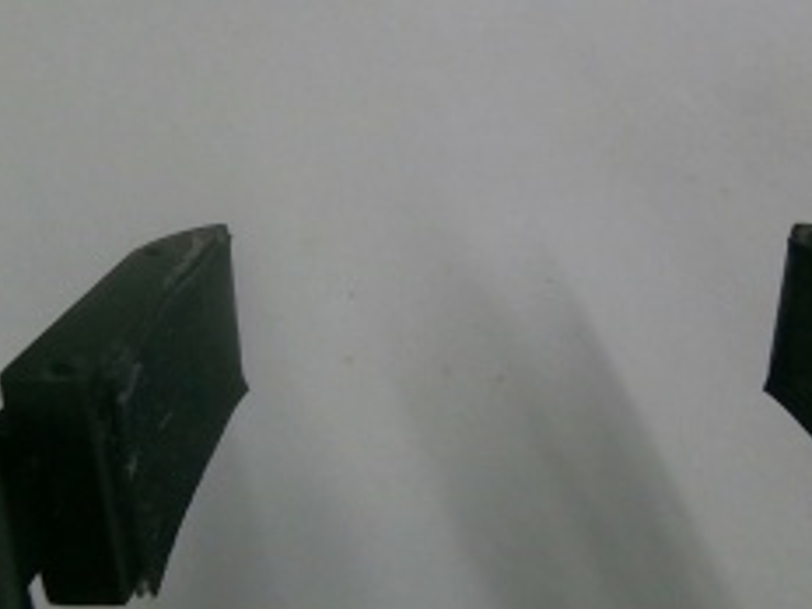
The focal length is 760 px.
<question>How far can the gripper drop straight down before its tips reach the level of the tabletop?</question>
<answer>I'd estimate 1.6in.</answer>
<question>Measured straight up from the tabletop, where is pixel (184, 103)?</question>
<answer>Its height is 0.0in.</answer>
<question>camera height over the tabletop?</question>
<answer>It's 5.7in up.</answer>
